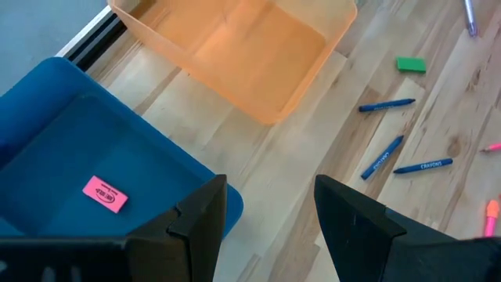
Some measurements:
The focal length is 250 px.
Sweeping the pink eraser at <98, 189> farther from the thin blue crayon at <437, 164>: fingers go on which side of the pink eraser, right or left, in the camera view?
right
Does nudging the thin blue crayon toward the right edge of the picture mean closing in on the pink eraser sideways?
no
Suppose you stand behind the camera facing the same way. Which shoulder, left or right, is the blue bin at <75, 137> farther from?
right
